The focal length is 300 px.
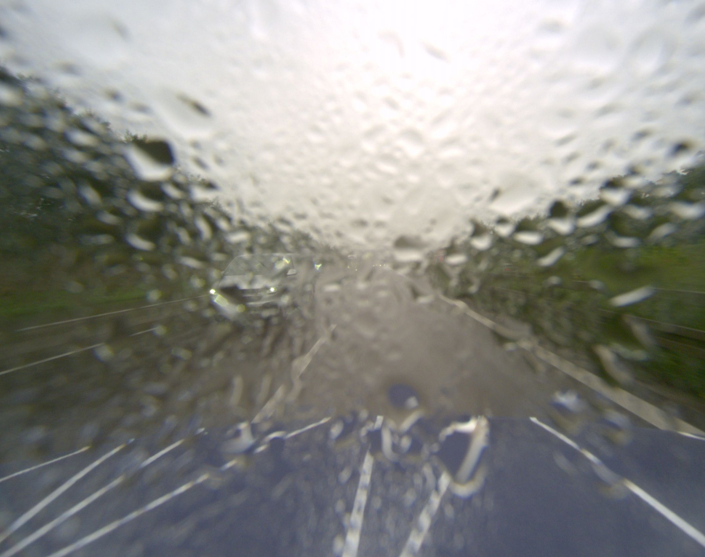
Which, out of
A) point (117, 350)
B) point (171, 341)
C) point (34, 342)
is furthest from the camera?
point (34, 342)

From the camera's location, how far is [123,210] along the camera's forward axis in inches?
1106

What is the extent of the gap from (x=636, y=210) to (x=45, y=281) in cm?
5326

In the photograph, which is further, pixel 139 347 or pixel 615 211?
pixel 615 211

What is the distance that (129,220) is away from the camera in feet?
91.1

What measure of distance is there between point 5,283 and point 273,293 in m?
16.3

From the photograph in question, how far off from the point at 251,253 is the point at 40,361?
3825 cm

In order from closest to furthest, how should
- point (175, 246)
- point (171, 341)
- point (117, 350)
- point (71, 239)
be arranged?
1. point (117, 350)
2. point (171, 341)
3. point (71, 239)
4. point (175, 246)

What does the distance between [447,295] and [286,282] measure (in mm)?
8190

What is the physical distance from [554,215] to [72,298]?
60.0m

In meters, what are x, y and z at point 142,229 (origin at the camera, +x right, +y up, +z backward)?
(-18.67, 4.47, -28.82)

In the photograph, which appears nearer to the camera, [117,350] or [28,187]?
[117,350]

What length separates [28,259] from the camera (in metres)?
17.4

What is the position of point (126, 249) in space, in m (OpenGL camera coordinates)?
(-16.60, 2.23, -23.97)

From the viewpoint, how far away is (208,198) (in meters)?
34.3

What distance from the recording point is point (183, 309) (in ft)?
41.9

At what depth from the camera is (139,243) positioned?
2865cm

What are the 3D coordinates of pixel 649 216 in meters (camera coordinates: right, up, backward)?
(33.74, 7.02, -30.32)

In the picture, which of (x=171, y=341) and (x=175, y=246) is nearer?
(x=171, y=341)

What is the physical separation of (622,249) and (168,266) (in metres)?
51.1

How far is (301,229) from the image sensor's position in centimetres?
7802

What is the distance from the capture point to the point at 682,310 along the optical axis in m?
3.21

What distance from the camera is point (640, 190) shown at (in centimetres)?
3326
